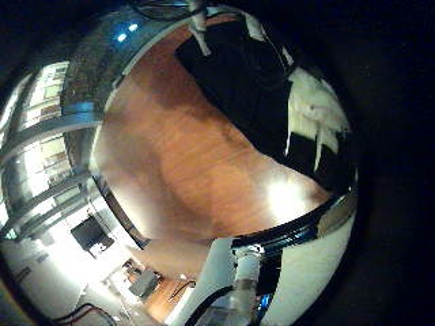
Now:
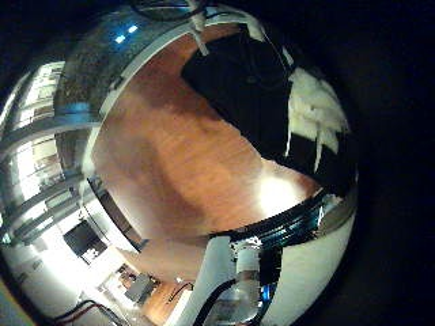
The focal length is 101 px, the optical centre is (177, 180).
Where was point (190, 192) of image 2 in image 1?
[193, 192]
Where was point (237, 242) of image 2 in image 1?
[238, 248]
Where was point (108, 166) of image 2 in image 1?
[111, 165]
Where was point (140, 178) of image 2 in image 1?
[142, 178]
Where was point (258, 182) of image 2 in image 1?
[264, 187]
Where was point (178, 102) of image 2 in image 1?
[180, 100]
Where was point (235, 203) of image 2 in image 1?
[238, 208]
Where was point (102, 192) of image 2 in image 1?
[107, 190]
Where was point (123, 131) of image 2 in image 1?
[124, 130]
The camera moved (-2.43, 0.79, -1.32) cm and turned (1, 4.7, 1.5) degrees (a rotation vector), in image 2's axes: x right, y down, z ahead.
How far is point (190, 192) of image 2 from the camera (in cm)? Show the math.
Match in image 1: (193, 192)
Lens distortion: small
Corrected for the turn = (193, 192) rotated by (-1, -4.7, -1.5) degrees = (185, 193)
Shift in x = 185 - 190 = -5 px, too small to triangulate
Depth by eye ≈ 29.8 cm
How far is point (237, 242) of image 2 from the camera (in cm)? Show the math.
Match in image 1: (238, 248)
Lens distortion: too large to triangulate
Depth by eye ≈ 34.8 cm
